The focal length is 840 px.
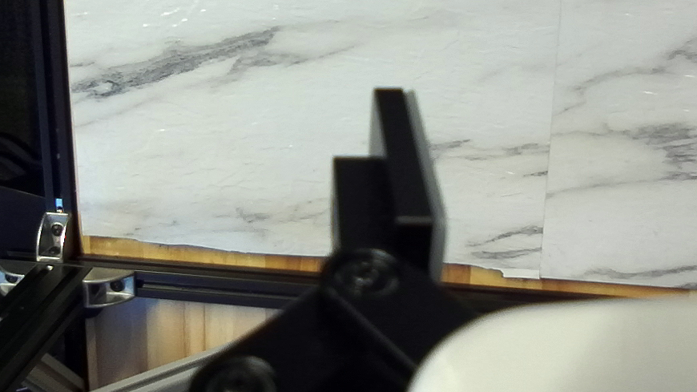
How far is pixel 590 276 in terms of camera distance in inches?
21.49

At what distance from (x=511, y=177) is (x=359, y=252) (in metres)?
0.430

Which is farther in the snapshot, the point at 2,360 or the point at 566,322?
the point at 2,360

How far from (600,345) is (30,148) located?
1.555 meters

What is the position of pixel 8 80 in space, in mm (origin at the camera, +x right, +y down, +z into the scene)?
(-611, -206, 1466)

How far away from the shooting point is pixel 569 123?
514 millimetres

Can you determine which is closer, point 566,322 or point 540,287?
point 566,322

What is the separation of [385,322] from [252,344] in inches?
0.66

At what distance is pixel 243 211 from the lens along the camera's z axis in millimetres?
556

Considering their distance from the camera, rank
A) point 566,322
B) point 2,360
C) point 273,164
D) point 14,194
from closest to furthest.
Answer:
point 566,322 → point 2,360 → point 273,164 → point 14,194

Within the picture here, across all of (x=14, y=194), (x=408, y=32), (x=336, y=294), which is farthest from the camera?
(x=14, y=194)

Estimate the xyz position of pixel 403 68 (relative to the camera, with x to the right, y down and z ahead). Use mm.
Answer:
(33, -78, 512)

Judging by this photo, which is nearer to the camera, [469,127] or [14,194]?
[469,127]

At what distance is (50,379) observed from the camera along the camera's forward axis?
58.4 cm

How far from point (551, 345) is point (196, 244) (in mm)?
504

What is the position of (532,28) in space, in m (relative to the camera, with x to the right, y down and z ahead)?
(0.107, -0.099, 0.496)

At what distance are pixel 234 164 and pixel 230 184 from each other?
0.56 inches

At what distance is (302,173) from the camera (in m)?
0.543

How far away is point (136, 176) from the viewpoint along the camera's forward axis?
0.555 metres

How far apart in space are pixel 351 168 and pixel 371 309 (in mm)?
39

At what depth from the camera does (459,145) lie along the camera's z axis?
525 millimetres

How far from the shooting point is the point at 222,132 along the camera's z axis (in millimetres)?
538

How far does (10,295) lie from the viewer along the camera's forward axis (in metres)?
0.533
